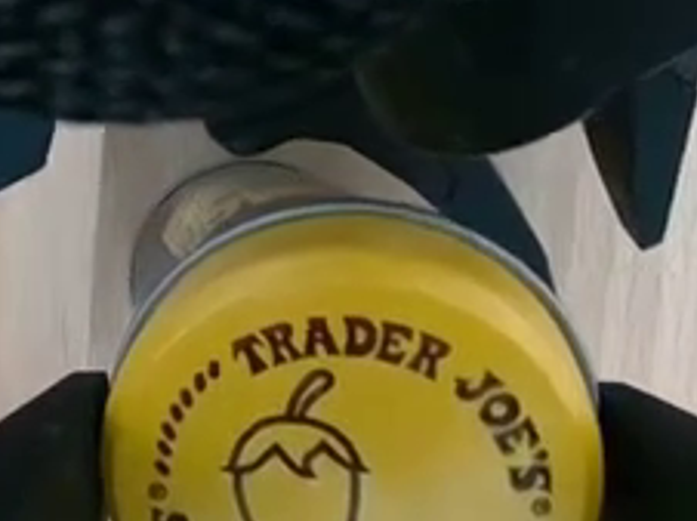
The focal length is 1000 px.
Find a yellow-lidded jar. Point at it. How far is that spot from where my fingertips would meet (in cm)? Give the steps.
Where the fingertips would meet: pixel (356, 420), depth ≈ 10.9 cm
Yellow-lidded jar: pixel (353, 463), depth ≈ 9.4 cm
Ahead = object depth − fingertip depth = 9.4 − 10.9 = -1.5 cm
Right of the fingertips ≈ -0.2 cm
Down from the fingertips ≈ 0.2 cm
Straight-line distance = √(ahead² + right² + down²) = √((-1.5)² + (-0.2)² + 0.2²) = 1.5 cm
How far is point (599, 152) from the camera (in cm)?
18.0
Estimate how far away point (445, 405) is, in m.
0.091
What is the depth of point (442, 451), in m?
0.093
